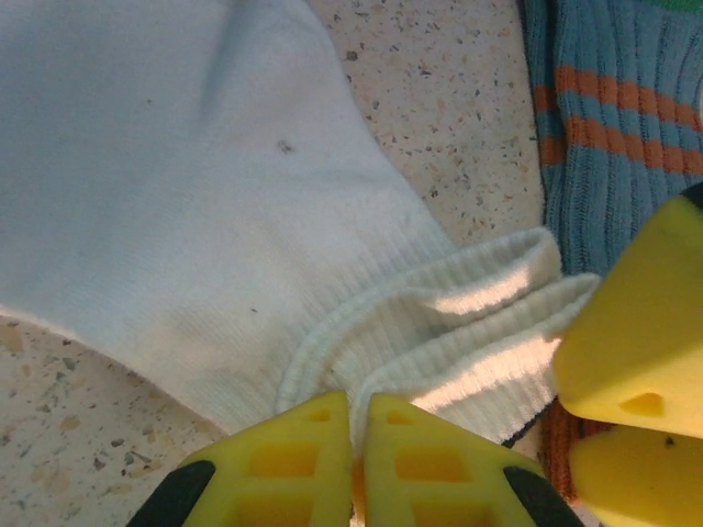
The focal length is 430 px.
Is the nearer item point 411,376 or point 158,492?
point 158,492

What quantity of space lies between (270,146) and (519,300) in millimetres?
70

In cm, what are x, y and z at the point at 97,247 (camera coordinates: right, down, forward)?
(-5.2, -0.3, 8.6)

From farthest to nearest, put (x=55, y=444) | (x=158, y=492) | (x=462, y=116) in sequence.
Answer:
(x=462, y=116)
(x=55, y=444)
(x=158, y=492)

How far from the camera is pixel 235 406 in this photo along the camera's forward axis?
91mm

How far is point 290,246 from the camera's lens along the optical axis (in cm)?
9.9

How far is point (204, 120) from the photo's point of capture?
9.8 centimetres

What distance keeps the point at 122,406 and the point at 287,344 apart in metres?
0.036

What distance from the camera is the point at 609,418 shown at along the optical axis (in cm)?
7.3

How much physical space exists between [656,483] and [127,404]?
0.362 ft

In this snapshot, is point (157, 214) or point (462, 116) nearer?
point (157, 214)

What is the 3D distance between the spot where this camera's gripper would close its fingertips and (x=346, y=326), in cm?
2.0

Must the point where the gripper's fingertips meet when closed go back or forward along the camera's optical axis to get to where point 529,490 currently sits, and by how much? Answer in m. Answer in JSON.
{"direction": "back", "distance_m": 0.037}

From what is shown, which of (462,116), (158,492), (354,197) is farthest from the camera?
(462,116)

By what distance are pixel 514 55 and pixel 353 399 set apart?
13.2 centimetres

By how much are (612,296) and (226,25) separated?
0.104 meters

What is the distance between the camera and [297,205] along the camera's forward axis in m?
0.102

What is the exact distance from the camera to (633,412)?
69 millimetres

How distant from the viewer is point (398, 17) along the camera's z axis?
13.4 cm

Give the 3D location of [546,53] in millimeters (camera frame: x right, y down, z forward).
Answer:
(68, -74, 149)

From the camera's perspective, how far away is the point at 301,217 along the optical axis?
10.1cm

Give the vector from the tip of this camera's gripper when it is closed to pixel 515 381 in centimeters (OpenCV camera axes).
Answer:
(3.5, -0.8, 0.2)

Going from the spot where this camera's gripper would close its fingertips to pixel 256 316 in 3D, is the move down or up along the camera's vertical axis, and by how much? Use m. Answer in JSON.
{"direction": "up", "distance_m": 0.023}

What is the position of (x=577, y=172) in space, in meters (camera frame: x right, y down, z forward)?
(0.073, -0.029, 0.136)

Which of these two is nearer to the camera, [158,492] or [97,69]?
[158,492]

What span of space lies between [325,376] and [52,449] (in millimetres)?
54

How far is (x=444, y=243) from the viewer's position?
11.5cm
